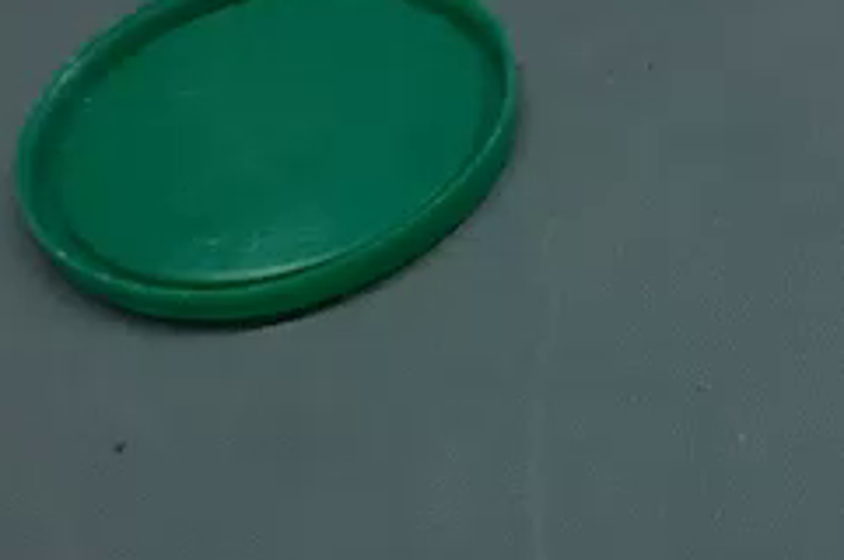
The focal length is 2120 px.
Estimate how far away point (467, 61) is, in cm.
37.2
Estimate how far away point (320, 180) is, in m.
0.357
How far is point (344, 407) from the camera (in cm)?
32.4
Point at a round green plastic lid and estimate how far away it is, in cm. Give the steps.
Pixel: (250, 152)
Edges: (25, 220), (510, 59)
Size in the image = √((510 - 25)² + (220 - 59)²) = 511 px
Actual size ≈ 8.6 cm
Distance = focal length · actual size / size in the image = 2120 · 8.6 / 511 = 35.7 cm
